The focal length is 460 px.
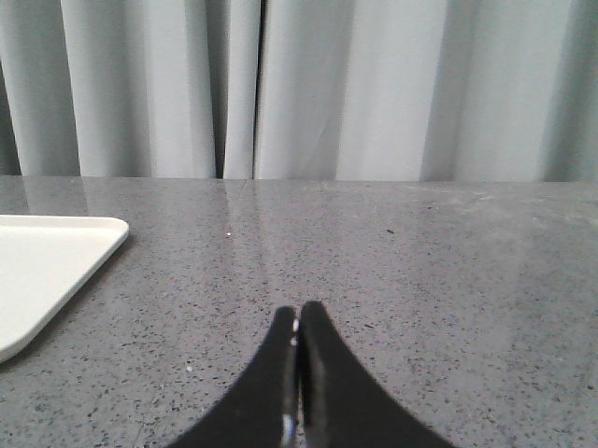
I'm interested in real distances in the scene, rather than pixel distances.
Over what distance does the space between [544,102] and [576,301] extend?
1.229 feet

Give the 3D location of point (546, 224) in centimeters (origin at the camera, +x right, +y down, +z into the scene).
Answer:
(26.9, 1.2, 50.0)

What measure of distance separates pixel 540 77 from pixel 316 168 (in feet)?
1.064

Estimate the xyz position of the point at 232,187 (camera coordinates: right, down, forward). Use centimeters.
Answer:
(-8.5, -3.5, 61.3)

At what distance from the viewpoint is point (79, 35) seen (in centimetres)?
58.7

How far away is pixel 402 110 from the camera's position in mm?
636

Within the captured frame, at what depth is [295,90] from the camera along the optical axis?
623 mm

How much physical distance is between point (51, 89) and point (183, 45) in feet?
0.685

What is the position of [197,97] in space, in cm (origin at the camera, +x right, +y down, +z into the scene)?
(-13.1, -15.4, 61.4)

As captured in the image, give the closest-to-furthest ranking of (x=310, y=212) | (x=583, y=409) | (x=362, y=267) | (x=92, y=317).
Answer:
1. (x=583, y=409)
2. (x=92, y=317)
3. (x=362, y=267)
4. (x=310, y=212)

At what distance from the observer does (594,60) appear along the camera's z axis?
625 millimetres

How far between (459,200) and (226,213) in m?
0.288

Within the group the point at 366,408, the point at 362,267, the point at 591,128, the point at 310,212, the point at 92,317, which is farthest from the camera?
the point at 591,128

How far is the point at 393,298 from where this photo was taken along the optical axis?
346mm

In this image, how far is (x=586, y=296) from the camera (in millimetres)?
354

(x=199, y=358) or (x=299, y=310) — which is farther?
(x=299, y=310)

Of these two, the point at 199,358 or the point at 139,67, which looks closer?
the point at 199,358

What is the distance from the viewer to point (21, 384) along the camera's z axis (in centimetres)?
25.4

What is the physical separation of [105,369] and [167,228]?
0.722 ft

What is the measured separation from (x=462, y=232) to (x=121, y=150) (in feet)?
1.555

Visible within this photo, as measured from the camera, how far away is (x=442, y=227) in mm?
490

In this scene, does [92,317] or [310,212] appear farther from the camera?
[310,212]

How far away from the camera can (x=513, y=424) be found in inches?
9.16
